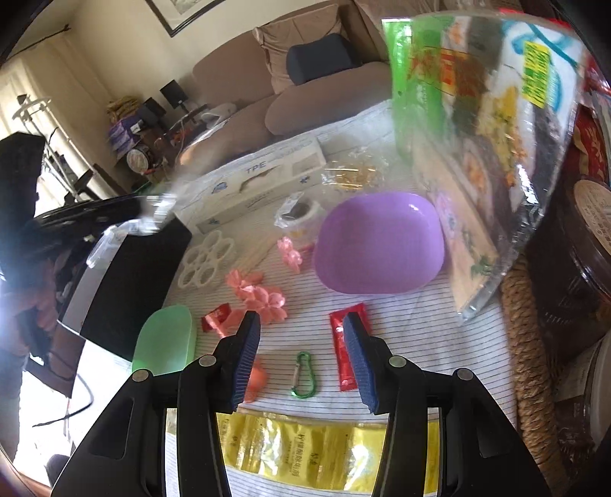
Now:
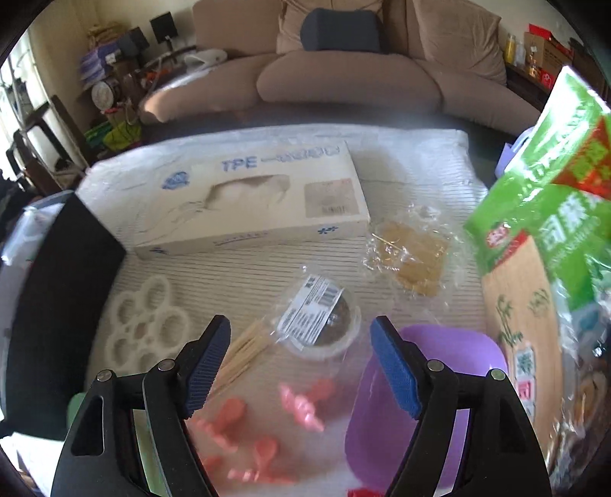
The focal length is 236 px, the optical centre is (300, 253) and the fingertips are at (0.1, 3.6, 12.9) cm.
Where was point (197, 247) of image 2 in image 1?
[237, 212]
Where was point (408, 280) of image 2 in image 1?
[352, 186]
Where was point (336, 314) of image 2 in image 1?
[301, 199]
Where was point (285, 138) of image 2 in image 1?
[281, 147]
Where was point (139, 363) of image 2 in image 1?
[201, 275]
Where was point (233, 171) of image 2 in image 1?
[253, 172]
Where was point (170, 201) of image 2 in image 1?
[217, 197]
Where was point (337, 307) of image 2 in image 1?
[303, 199]
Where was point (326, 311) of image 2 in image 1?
[296, 200]
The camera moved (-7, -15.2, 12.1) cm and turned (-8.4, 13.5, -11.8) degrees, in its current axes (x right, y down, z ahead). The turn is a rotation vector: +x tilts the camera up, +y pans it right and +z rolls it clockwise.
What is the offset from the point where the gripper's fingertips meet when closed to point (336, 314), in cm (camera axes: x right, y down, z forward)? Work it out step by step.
Match in image 1: (301, 199)
Lens distortion: small
Corrected for the turn = (301, 199) rotated by (8.4, -13.5, 11.8) degrees = (259, 155)
Shift in y = 155 - 314 = -159 px
Pixels from centre = 155 - 253 = -98 px
Depth = (focal length * move down - pixels from centre * move ahead) / shift = (236 * (-15.2) - (-98) * 12.1) / (-159) = (-3587.2 - (-1185.8)) / (-159) = -2401.4 / (-159) = 15.1 cm
Right of the camera = (x - centre x) * depth / focal length = (336 - 300) * 15.1 / 236 = 2.3 cm
Down from the camera = (y - centre y) * depth / focal length = (314 - 253) * 15.1 / 236 = 3.9 cm
From the fingertips = (right, down, depth) - fingertips = (2.3, 3.9, 15.1) - (0.1, 3.6, 12.9) = (2.2, 0.3, 2.2) cm
Between the fingers? no
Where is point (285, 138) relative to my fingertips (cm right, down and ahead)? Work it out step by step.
Match in image 1: (281, 147)
Lens distortion: too large to triangulate
Depth by eye ≈ 29.9 cm
Right of the camera ≈ -2.0 cm
Down from the camera ≈ -16.0 cm
From the fingertips = (right, down, depth) - fingertips = (-2.0, -16.0, 29.9) - (0.1, 3.6, 12.9) = (-2.1, -19.6, 17.0) cm
Between the fingers? no
